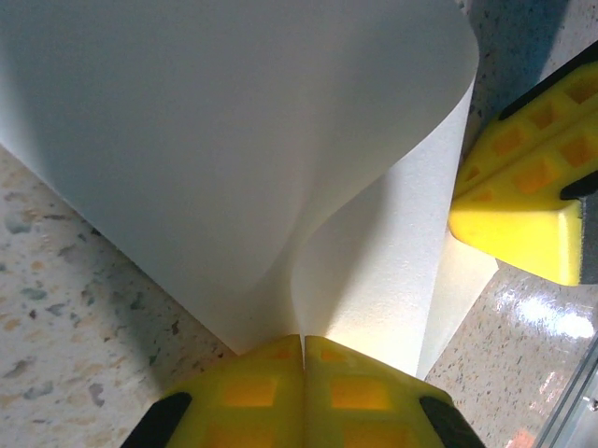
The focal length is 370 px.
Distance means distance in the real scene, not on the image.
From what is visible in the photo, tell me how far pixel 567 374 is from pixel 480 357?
0.16m

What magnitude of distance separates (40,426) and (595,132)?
0.457 ft

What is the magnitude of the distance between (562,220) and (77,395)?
4.49 inches

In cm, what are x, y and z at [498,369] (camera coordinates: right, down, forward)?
(10.2, 7.4, 18.3)

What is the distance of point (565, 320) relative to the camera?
240 millimetres

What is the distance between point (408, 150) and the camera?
0.10m

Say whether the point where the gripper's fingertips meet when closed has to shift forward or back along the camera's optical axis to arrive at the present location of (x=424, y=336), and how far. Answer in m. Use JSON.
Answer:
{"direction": "forward", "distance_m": 0.040}

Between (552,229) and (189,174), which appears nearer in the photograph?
(189,174)

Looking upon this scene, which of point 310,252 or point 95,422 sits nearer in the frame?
point 95,422

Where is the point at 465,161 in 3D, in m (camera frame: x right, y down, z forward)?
(0.058, -0.021, 0.126)

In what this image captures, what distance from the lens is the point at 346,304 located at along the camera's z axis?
0.326 feet

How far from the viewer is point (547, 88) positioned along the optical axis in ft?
0.38

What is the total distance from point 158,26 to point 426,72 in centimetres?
7.5

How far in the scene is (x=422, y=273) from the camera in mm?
118

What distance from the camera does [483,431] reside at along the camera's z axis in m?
0.19

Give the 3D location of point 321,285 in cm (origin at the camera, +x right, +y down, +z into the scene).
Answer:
(0.6, 1.6, 9.3)

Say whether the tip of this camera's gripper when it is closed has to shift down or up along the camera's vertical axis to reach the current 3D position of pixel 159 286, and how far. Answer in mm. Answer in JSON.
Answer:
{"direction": "up", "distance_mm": 22}

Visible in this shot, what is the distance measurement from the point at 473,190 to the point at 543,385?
0.20m

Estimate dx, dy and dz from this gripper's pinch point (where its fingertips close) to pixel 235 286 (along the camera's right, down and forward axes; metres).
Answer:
(-0.015, -0.021, -0.014)

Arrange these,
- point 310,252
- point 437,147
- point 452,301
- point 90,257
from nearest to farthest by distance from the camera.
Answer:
point 90,257 → point 310,252 → point 437,147 → point 452,301

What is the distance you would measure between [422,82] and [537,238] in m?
0.06

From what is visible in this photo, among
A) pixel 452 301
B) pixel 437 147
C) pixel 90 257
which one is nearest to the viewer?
pixel 90 257

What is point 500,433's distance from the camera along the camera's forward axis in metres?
0.20

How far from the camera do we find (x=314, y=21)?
0.260 ft

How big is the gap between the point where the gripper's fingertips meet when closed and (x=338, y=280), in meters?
0.02

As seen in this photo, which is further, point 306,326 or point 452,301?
point 452,301

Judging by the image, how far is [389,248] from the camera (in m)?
0.10
